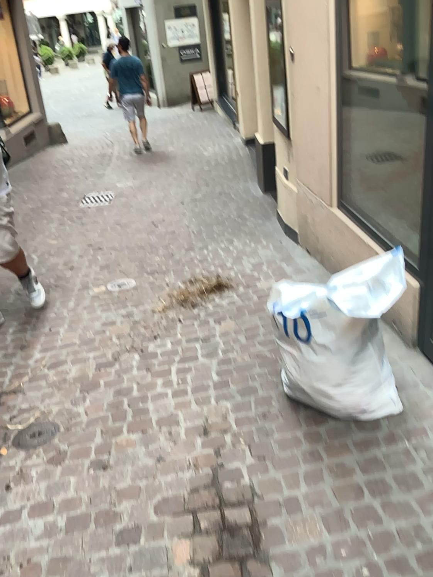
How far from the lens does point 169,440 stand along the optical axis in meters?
2.56

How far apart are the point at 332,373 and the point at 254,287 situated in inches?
72.9

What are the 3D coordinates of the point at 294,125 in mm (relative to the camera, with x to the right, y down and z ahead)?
(482, -1009, 3853)

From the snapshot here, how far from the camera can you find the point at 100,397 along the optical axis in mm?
2995

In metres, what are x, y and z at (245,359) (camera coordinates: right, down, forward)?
(0.15, 0.36, 3.13)

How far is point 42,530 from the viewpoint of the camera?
216 centimetres

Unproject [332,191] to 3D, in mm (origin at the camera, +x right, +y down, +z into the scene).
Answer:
(707, -591, 3797)

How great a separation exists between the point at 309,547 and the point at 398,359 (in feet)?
3.74

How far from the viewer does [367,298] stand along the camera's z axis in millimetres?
2099

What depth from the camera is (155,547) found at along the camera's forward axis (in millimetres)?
2005

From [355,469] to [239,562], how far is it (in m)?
0.58

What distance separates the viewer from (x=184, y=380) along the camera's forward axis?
9.93 feet

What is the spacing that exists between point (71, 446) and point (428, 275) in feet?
6.70

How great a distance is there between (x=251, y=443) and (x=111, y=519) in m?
0.62

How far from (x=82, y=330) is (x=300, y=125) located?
184 centimetres

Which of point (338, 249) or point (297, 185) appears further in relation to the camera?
point (297, 185)

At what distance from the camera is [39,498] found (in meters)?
2.33

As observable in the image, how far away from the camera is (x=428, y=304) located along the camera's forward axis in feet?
9.90

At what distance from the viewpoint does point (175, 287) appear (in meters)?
4.28
